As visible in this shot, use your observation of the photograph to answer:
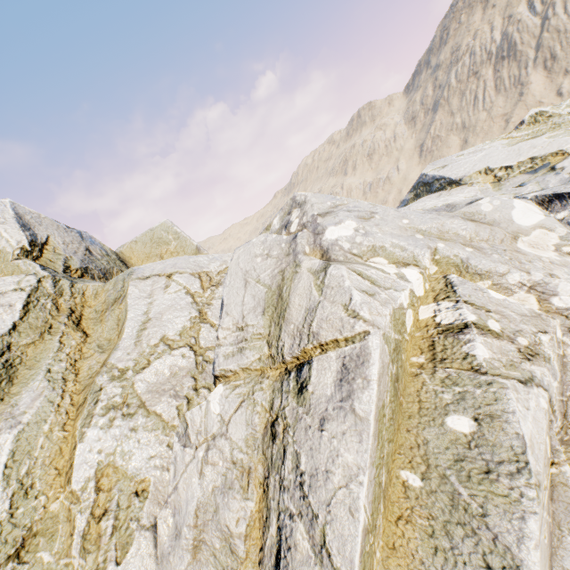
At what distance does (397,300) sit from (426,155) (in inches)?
2594

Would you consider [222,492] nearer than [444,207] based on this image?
Yes

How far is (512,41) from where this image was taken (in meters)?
46.7

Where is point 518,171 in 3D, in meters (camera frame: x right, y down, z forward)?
(10.53, -5.11, 12.84)

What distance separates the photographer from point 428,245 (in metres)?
5.08

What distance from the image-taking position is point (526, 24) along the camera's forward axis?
45.2 meters

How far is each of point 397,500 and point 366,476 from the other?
767 millimetres

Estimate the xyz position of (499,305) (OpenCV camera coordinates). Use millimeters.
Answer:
(3091, 289, 4113)

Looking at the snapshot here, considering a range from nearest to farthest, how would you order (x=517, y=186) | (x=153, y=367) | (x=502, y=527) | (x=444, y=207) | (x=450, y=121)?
1. (x=502, y=527)
2. (x=444, y=207)
3. (x=153, y=367)
4. (x=517, y=186)
5. (x=450, y=121)

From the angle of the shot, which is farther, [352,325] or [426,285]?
[426,285]

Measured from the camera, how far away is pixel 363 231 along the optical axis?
5.53m

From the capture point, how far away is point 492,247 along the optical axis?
4.90 meters

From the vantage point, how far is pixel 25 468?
5.43m

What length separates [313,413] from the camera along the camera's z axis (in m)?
3.98

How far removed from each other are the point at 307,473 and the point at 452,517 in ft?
5.40

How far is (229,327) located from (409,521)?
4230 mm

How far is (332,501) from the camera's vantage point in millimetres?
3303

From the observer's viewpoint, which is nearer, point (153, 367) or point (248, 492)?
point (248, 492)

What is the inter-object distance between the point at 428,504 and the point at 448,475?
399 mm

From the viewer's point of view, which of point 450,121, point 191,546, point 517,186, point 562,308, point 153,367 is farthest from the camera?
point 450,121

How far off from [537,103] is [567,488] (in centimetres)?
5606

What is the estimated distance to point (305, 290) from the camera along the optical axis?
202 inches

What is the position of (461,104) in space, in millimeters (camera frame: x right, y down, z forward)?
(33303, -33974, 53688)
